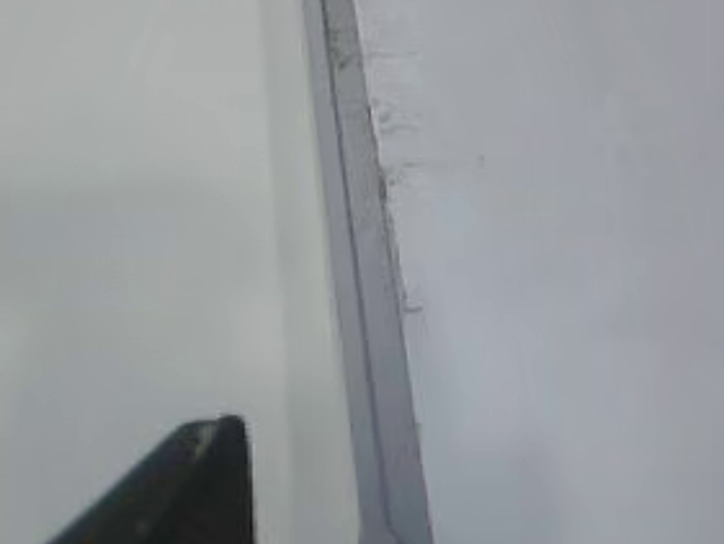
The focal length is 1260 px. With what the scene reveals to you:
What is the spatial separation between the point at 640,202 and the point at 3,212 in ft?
0.625

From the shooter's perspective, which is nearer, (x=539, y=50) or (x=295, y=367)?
(x=295, y=367)

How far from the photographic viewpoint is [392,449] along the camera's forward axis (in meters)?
0.335

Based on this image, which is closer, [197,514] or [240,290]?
[197,514]

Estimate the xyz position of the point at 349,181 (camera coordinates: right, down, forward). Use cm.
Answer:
(-0.4, -2.8, 38.8)

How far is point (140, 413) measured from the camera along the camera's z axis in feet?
1.158

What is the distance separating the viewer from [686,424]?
33.3 cm

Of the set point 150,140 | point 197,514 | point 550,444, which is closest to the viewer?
point 197,514

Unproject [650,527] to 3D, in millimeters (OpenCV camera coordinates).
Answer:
(72, 64, 318)

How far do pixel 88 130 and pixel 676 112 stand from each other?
186mm

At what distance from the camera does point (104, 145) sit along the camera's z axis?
40.7 cm

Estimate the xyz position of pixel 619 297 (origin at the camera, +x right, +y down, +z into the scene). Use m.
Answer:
(0.073, 0.008, 0.356)

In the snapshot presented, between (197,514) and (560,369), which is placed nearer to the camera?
(197,514)

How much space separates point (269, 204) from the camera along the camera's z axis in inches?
15.29

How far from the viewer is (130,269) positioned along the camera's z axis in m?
0.380

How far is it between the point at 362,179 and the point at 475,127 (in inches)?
1.58

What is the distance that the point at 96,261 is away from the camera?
382mm

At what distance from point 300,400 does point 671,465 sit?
3.95 inches

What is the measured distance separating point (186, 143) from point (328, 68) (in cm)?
5.2

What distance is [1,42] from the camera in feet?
1.433

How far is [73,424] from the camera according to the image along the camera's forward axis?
1.157 feet

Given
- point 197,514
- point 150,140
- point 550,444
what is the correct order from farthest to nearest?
point 150,140 → point 550,444 → point 197,514

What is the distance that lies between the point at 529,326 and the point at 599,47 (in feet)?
0.364
